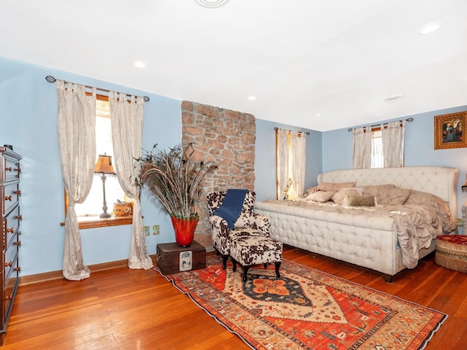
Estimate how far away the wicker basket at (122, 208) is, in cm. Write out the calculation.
Edges: (113, 209), (132, 209)
Actual span ≈ 26.7 cm
Span in the image = 132 - 113 = 19 px
Focal length ≈ 240 px
Distance = focal length * actual span / span in the image = 240 * 26.7 / 19 = 337.3 cm
